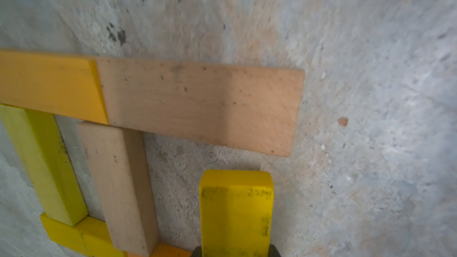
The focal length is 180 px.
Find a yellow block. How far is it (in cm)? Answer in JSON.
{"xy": [235, 193], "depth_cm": 7.2}
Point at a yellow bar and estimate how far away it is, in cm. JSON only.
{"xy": [32, 128], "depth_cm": 11.3}
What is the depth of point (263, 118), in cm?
6.9
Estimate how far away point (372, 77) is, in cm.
6.5
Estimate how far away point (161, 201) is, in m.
0.123
